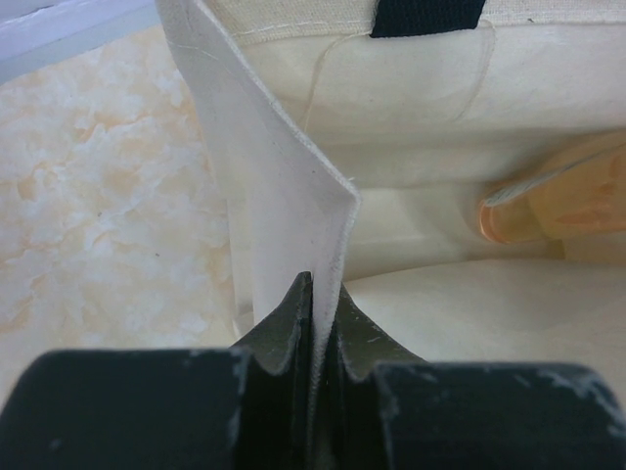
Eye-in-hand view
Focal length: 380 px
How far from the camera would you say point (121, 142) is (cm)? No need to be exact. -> 33 cm, roughly.
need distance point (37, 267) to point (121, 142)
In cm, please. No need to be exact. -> About 12 cm.
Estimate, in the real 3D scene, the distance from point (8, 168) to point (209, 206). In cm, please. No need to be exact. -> My estimate is 17 cm.
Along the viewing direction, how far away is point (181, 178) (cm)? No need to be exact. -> The depth is 33 cm.
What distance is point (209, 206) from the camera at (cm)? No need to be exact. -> Point (209, 206) sits about 33 cm away.
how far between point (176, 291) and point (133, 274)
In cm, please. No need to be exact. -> Around 4 cm.
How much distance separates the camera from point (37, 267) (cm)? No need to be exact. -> 31 cm.
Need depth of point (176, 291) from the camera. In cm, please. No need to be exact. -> Estimated at 32 cm.
